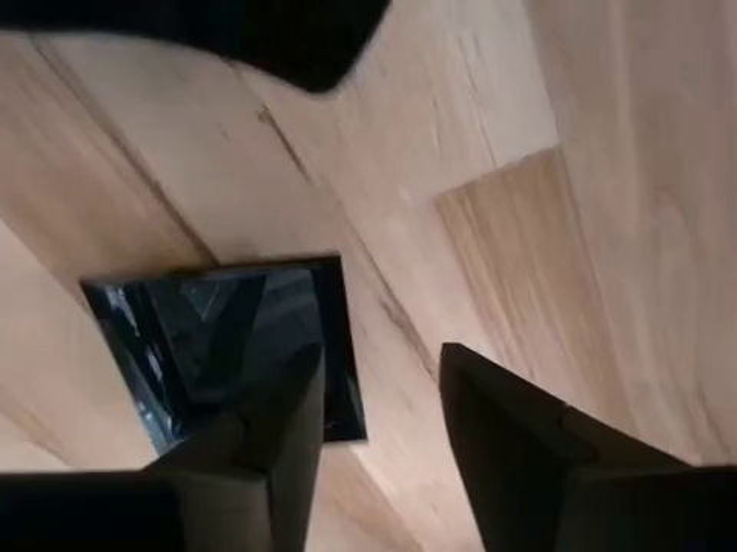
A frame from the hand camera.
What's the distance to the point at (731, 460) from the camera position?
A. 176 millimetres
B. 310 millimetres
A
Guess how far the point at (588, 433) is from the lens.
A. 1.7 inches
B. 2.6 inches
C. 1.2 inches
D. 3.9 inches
B
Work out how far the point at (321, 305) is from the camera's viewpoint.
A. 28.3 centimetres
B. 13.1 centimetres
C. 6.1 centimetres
B
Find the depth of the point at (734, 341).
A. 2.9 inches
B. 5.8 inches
B
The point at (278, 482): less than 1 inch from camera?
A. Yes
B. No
B
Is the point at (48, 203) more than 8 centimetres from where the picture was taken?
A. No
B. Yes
B
